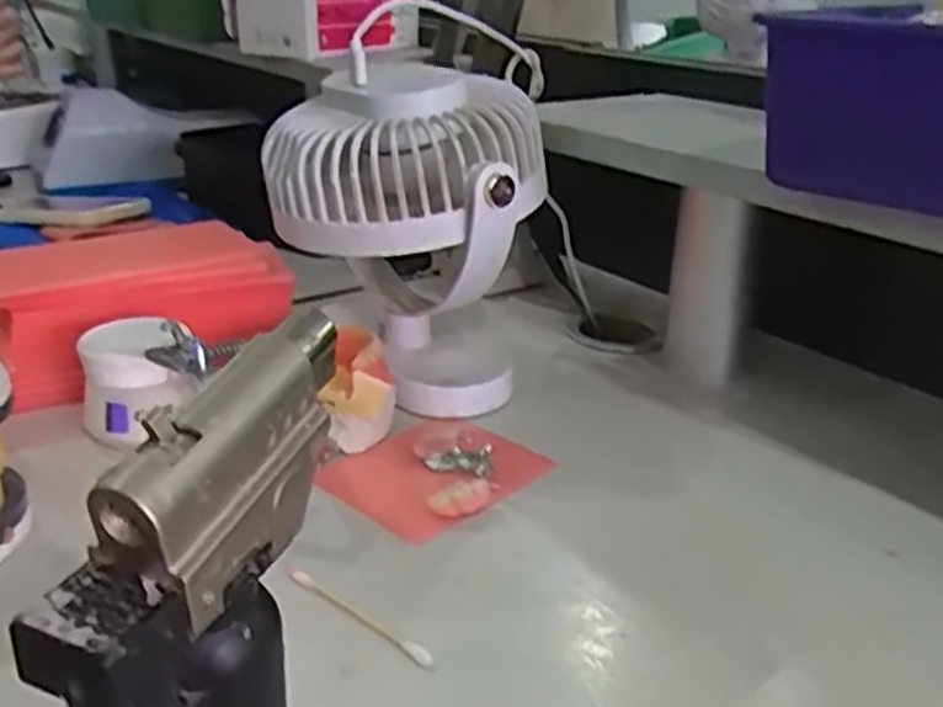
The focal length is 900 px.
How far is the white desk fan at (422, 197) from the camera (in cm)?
48.5
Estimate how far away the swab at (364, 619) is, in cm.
32.4
